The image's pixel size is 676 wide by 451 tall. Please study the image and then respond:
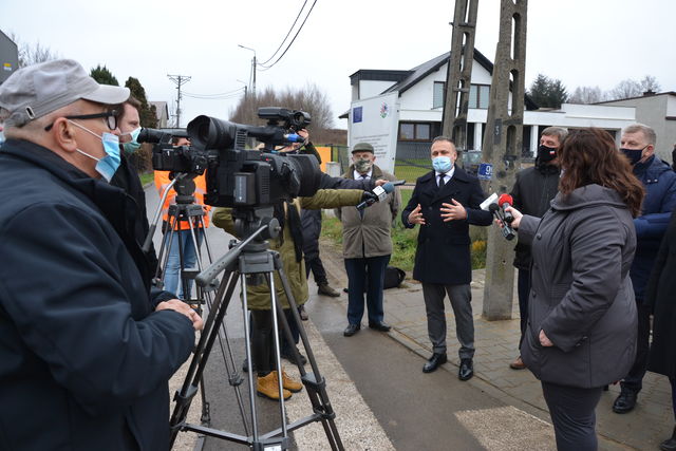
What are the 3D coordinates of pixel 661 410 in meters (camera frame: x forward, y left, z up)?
(3.58, -2.43, -1.39)

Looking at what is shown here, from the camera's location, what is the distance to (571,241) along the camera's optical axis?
7.66ft

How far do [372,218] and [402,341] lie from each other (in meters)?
1.38

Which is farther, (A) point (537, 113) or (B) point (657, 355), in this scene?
(A) point (537, 113)

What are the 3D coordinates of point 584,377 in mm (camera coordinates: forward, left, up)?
(2260, -1168, -720)

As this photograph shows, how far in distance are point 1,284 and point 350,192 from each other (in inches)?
94.5

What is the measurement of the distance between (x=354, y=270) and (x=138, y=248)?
12.8 feet

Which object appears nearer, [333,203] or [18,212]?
[18,212]

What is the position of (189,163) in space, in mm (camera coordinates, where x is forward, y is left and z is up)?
(2846, 885, 372)

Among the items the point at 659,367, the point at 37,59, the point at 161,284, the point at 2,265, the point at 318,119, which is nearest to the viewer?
the point at 2,265

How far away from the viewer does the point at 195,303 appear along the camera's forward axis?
418 cm

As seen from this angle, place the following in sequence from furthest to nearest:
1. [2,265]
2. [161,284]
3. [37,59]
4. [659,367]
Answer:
[37,59] → [161,284] → [659,367] → [2,265]

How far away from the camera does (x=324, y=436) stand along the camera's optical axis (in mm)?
3287

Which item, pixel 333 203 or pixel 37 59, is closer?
pixel 333 203

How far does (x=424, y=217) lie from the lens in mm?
4418

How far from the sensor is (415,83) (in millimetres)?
35938

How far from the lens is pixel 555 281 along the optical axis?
8.00 feet

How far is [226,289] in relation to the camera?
7.63 ft

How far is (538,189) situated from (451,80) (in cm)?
456

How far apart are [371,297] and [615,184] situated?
133 inches

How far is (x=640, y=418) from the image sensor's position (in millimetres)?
3465

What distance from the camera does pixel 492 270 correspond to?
5.45 m

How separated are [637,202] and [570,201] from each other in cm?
30
